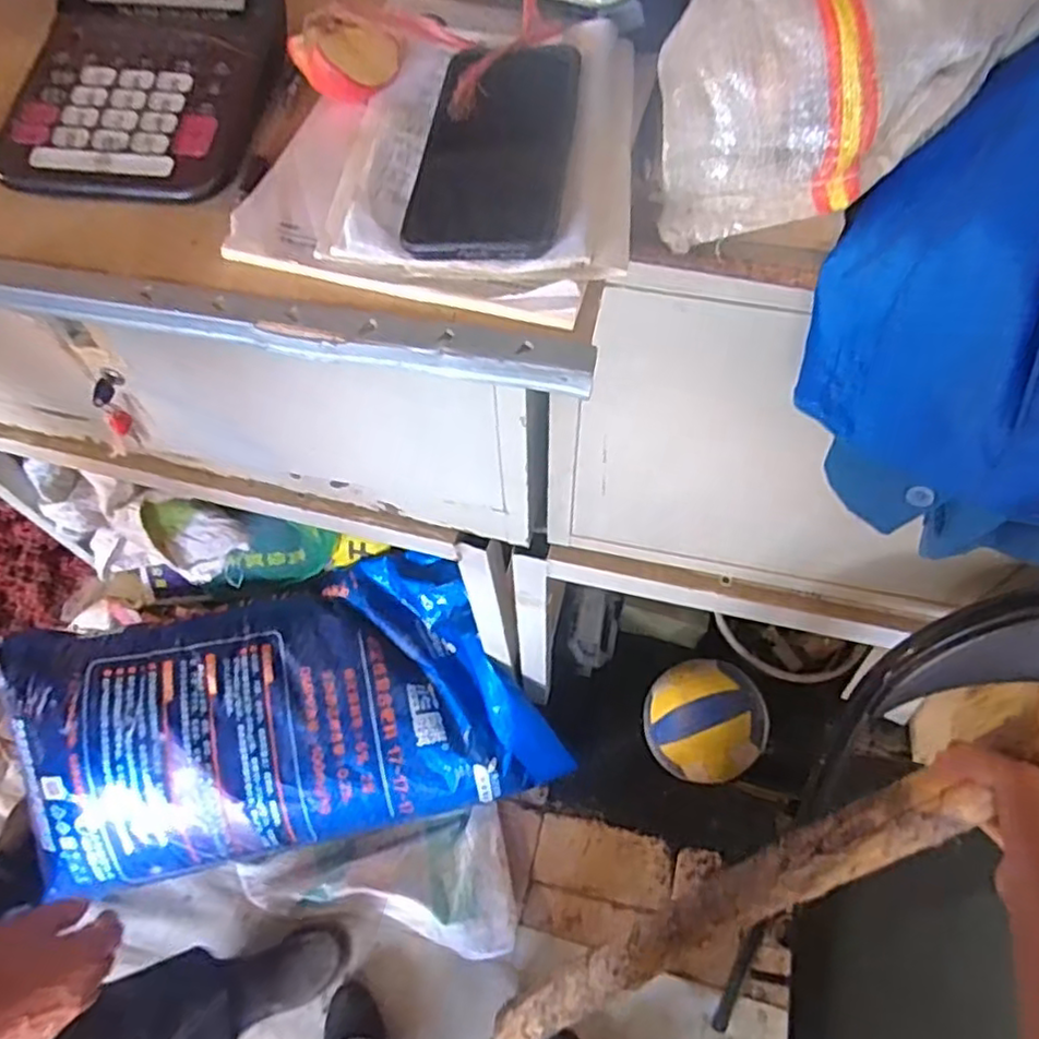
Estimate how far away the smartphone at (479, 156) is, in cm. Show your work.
Edge pixels: (516, 50), (480, 260)
Real size across the line of sight ≈ 11.6 cm
Size in pixels = √((516 - 480)² + (260 - 50)²) = 213 px
Focal length ≈ 710 px
Depth = focal length · real size / size in pixels = 710 · 11.6 / 213 = 38.7 cm
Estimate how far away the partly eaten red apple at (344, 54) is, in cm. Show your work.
Edge pixels: (305, 19), (387, 86)
Real size across the line of sight ≈ 6.1 cm
Size in pixels = √((387 - 305)² + (86 - 19)²) = 106 px
Depth = focal length · real size / size in pixels = 710 · 6.1 / 106 = 40.9 cm
